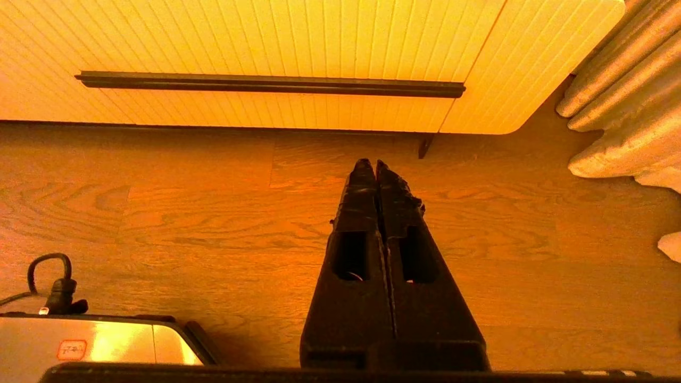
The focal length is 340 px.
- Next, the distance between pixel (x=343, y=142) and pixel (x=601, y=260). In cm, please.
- 58.8 cm
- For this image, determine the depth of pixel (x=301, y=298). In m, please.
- 0.656 m
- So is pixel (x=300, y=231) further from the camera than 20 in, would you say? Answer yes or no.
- yes
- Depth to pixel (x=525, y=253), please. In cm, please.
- 69.1 cm
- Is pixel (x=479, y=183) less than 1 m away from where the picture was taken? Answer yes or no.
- yes
